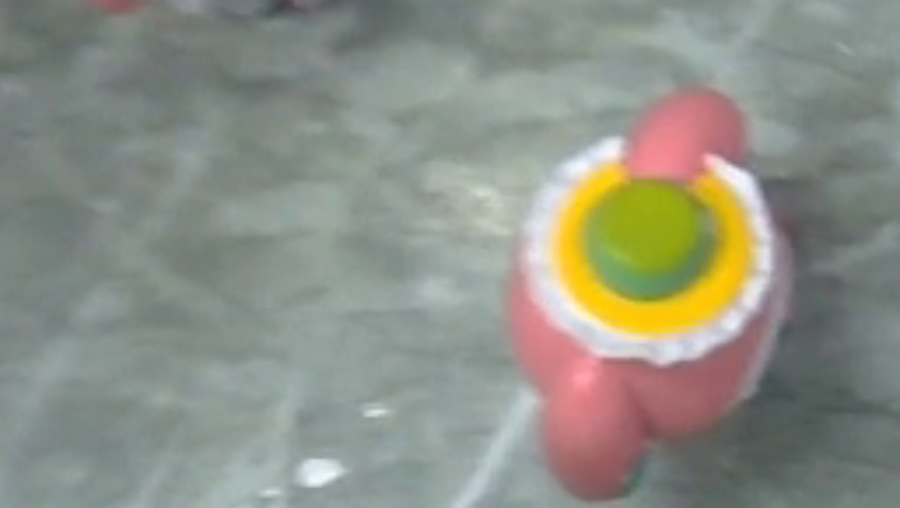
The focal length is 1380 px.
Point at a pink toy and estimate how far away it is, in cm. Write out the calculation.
Location: (653, 282)
Opposite edges: (594, 148), (694, 432)
Size in pixels = √((694 − 594)² + (432 − 148)²) = 301 px
True size ≈ 4.1 cm
Distance from the camera = focal length × true size ÷ size in pixels = 1380 × 4.1 ÷ 301 = 18.8 cm
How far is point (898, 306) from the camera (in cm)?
22.7
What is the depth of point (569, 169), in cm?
18.6
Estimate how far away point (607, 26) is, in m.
0.239
